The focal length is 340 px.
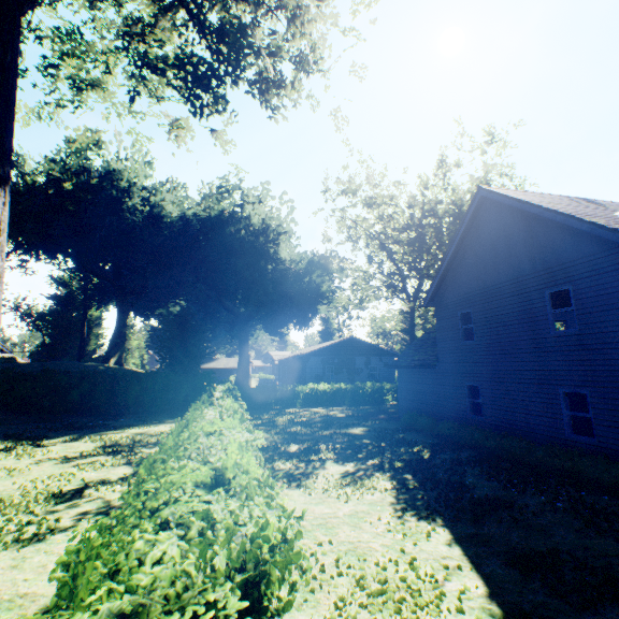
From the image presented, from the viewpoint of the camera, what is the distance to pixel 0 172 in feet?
13.7

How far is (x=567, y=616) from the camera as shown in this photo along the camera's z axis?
4892 mm

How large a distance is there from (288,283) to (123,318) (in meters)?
24.0

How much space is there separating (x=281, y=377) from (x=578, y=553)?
1890 inches

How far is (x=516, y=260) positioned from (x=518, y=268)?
0.34m

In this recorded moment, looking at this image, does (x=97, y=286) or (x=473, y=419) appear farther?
(x=97, y=286)

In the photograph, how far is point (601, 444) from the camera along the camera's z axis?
10892 mm

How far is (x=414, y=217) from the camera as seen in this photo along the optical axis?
34.8 meters

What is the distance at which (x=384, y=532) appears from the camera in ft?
24.1

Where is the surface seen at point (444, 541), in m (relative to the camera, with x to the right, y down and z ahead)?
(2.66, 4.56, 6.97)

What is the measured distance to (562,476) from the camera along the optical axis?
1085cm

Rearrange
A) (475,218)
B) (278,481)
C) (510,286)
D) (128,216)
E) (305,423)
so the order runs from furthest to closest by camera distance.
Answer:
1. (128,216)
2. (305,423)
3. (475,218)
4. (510,286)
5. (278,481)

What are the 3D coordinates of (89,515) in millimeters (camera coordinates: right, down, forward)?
(-5227, 4874, 8302)

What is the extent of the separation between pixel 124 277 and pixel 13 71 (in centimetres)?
4436

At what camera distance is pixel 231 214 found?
3749 centimetres

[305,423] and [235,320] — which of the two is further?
[235,320]

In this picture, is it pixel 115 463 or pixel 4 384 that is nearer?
pixel 115 463

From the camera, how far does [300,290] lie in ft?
133

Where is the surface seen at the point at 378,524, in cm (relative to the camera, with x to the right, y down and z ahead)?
(151, 469, 768)

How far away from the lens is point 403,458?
1271 cm

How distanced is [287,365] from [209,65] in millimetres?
43038

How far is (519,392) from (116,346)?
4585cm

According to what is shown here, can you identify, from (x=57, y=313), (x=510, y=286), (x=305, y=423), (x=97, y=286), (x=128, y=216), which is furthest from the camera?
(x=57, y=313)
